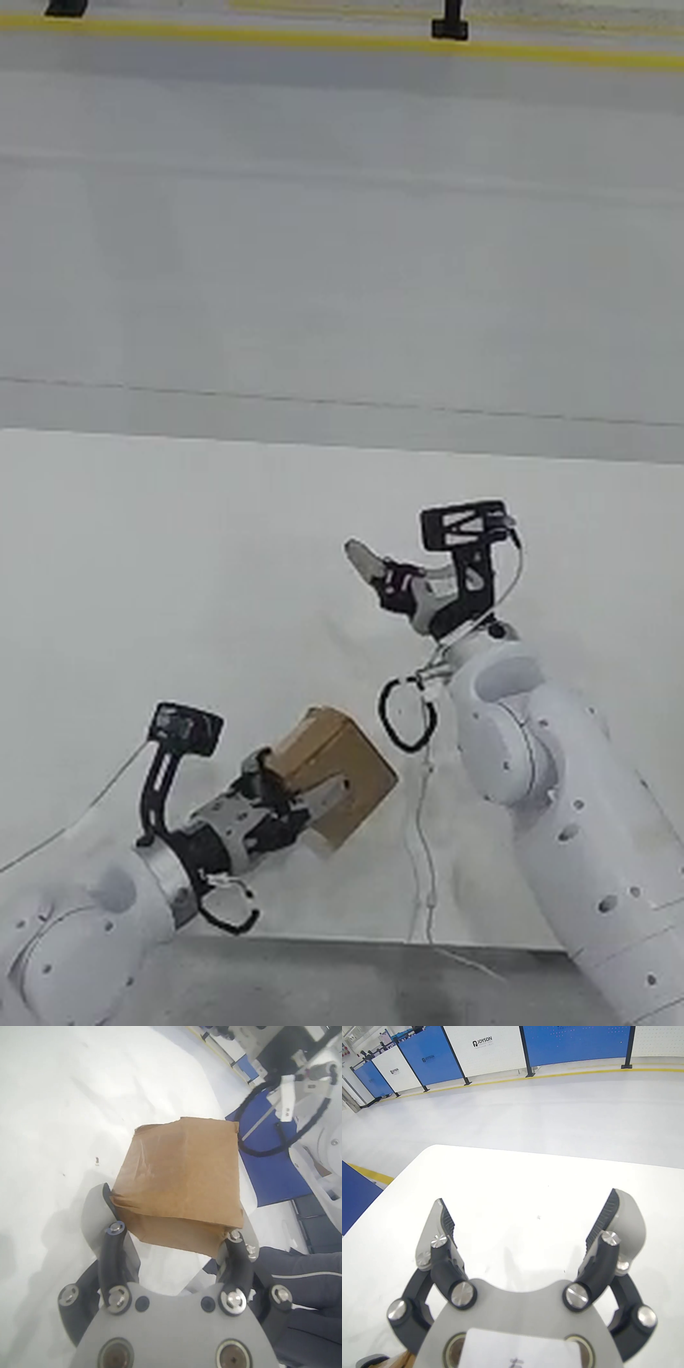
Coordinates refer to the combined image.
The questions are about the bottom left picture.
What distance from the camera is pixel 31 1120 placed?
160mm

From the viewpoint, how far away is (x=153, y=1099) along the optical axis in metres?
0.313

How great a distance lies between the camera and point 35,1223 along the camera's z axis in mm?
141

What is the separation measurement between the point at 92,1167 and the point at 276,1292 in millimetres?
208

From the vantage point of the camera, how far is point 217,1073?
2.967 m

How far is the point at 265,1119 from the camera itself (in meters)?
0.541

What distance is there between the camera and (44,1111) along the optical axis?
172mm

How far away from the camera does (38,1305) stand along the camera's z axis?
12.5 cm

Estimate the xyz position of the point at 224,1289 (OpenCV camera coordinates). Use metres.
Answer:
(0.022, 0.037, 0.061)

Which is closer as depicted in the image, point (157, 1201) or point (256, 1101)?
point (157, 1201)

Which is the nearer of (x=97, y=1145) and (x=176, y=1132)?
(x=176, y=1132)

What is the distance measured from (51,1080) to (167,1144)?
196mm

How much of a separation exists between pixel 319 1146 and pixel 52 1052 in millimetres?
352

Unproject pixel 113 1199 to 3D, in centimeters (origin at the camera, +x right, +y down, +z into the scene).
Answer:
(-3.8, 0.1, 10.5)

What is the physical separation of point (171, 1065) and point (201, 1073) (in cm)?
19.3

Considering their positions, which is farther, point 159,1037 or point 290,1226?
point 290,1226

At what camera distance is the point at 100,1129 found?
21.3 cm
